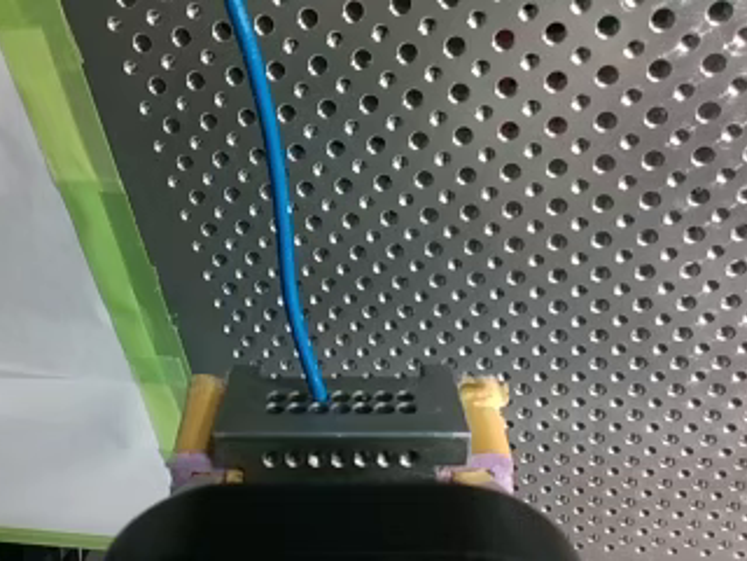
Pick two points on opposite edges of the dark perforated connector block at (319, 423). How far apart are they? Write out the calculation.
Real size ≈ 3.9 cm
Opposite edges: (216, 422), (465, 425)
Apparent size = √((465 − 216)² + (425 − 422)²) = 249 px
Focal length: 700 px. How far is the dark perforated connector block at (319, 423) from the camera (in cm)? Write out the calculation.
Depth = focal length × real size ÷ apparent size = 700 × 3.9 ÷ 249 = 11.0 cm
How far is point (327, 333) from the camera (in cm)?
41.2
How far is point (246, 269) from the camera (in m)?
0.39
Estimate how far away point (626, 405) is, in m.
0.40
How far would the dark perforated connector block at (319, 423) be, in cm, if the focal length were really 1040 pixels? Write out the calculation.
Depth = focal length × real size ÷ apparent size = 1040 × 3.9 ÷ 249 = 16.3 cm
